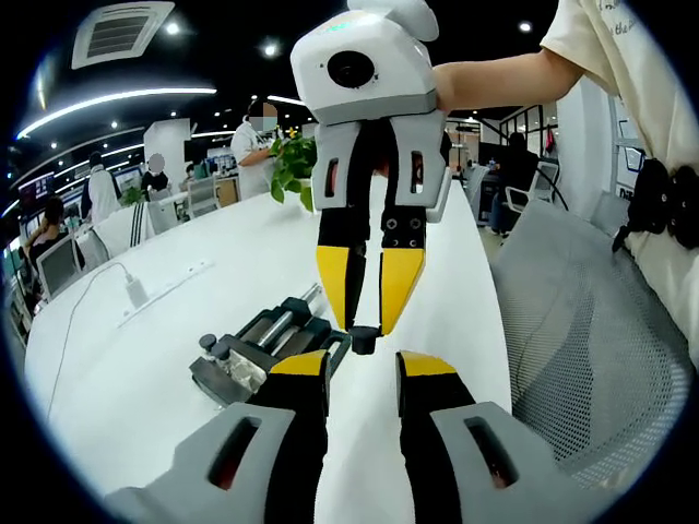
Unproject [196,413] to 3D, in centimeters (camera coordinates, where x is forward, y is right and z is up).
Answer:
(14.7, -16.2, -16.0)

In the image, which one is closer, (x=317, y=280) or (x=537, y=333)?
(x=537, y=333)

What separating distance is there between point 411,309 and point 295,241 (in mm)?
360

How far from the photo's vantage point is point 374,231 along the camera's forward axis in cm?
59.8

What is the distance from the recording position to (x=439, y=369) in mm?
85

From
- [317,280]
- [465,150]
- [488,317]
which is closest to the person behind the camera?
[488,317]

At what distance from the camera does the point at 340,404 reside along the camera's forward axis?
18.0 cm

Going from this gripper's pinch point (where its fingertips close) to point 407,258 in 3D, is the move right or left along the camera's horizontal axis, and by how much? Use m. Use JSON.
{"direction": "right", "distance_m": 0.021}

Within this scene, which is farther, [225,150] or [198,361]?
[225,150]

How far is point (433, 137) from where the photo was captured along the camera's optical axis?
0.374 ft

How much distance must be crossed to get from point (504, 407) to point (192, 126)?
6.40m

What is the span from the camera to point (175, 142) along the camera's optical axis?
3.43 meters

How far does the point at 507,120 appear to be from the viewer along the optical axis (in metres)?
4.25

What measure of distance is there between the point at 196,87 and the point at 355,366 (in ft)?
16.55

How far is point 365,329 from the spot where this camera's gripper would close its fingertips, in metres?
0.02

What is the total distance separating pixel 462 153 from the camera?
4805 millimetres

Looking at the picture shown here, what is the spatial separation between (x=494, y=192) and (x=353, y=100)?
9.643ft

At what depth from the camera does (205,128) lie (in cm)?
419.7

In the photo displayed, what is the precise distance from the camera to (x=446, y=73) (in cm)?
14.8

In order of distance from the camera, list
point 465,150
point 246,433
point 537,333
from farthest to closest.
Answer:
point 465,150, point 537,333, point 246,433

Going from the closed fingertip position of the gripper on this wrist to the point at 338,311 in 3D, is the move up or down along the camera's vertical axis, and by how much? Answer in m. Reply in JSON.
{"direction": "up", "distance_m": 0.027}

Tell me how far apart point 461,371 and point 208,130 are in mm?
6438

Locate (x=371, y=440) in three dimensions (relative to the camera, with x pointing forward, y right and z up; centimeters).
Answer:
(14.4, 1.2, -15.4)

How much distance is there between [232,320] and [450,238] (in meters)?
0.50

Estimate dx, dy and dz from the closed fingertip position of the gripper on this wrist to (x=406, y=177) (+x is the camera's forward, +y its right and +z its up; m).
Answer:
(0.001, 0.023, 0.099)

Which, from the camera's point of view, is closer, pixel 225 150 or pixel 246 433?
pixel 246 433

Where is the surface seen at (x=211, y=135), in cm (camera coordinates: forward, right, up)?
(444.8, -370.8, 298.5)
